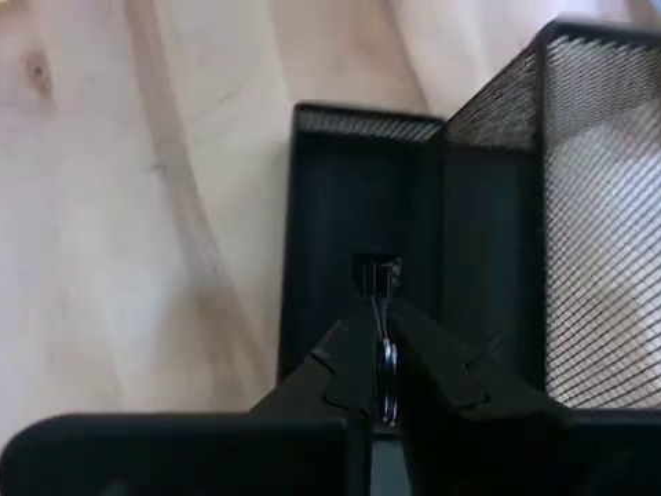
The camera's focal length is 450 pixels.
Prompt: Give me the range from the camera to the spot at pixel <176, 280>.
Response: 17.6 cm

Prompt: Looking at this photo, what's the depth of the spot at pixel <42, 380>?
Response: 17.0 cm

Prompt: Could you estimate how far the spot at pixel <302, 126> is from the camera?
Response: 18.0 cm

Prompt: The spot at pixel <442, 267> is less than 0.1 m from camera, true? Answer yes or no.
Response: no

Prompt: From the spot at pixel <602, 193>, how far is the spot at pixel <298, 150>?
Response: 13.6 cm

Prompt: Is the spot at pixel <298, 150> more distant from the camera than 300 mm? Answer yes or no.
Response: no

